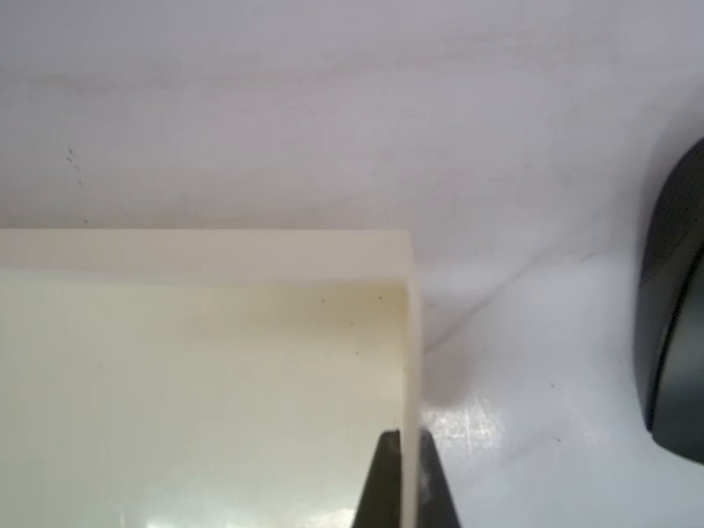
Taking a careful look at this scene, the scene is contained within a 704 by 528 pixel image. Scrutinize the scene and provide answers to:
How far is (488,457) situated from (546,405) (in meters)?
0.028

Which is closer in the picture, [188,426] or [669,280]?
[669,280]

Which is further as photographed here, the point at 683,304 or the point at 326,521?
the point at 326,521

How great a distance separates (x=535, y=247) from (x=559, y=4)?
68mm

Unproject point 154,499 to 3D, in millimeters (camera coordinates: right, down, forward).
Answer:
(-69, 77, 163)

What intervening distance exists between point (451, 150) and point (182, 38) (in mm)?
92

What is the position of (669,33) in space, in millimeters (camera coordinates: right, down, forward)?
(92, -62, 103)

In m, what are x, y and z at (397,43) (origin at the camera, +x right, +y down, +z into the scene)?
(0.014, -0.063, 0.119)

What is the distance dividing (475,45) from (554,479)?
0.140 meters

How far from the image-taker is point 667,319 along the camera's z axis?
0.103m

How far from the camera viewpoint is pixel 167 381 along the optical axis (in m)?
0.150

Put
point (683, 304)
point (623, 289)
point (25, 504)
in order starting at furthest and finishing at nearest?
point (25, 504) > point (623, 289) > point (683, 304)

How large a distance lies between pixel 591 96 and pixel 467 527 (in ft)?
0.483

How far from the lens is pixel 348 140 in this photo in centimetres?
12.9

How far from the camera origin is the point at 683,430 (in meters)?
0.114

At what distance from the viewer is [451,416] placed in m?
0.146

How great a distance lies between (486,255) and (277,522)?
0.116m

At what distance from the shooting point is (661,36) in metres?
0.103

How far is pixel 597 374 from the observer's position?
13.2 cm

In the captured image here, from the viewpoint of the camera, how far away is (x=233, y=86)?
13.2cm

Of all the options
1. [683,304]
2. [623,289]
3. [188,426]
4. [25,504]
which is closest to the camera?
[683,304]

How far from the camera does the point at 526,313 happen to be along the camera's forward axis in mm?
132

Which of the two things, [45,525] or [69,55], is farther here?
[45,525]
